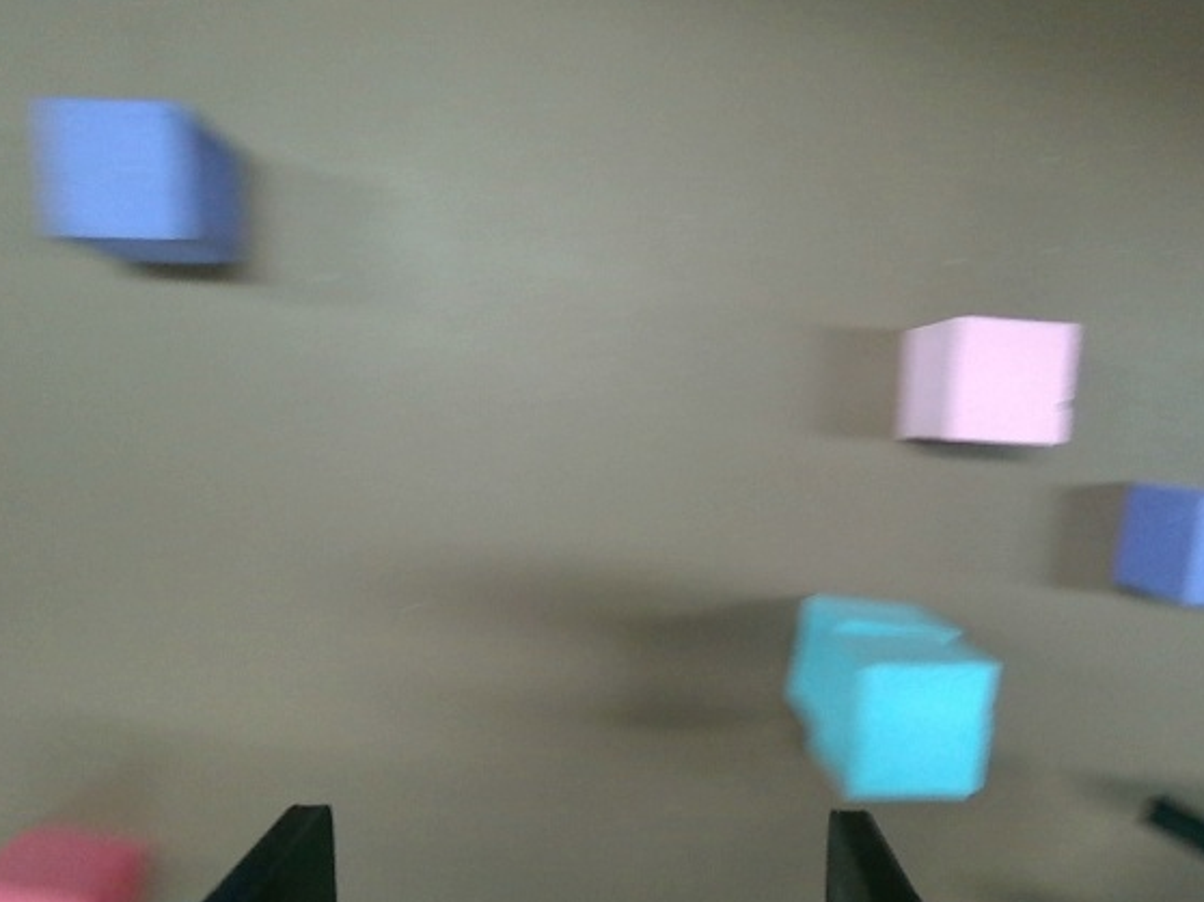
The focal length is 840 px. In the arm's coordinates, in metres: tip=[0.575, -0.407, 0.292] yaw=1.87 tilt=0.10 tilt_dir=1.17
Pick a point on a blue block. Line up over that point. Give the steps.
Blue block: pixel (1198, 547)
Where the gripper would land: (577, 543)
Offset right in the image ≈ 0.317 m
Offset up in the image ≈ 0.000 m
Image right, in the arm's axes = (cos(yaw), sin(yaw)) = (cos(1.87), sin(1.87)) = (-0.295, 0.956)
Image up, in the arm's axes = (-sin(yaw), cos(yaw)) = (-0.956, -0.295)
Move = offset right × image right + offset up × image up = 0.317 × (-0.295, 0.956) + 0.000 × (-0.956, -0.295) = (-0.094, 0.303) m
New position = tip + move = (0.575, -0.407) + (-0.094, 0.303) = (0.481, -0.104) m
Distance to move = √((-0.094)² + 0.303²) = 0.317 m
Lined up already (within 0.02 m)? 0.317 ≥ 0.02, so no
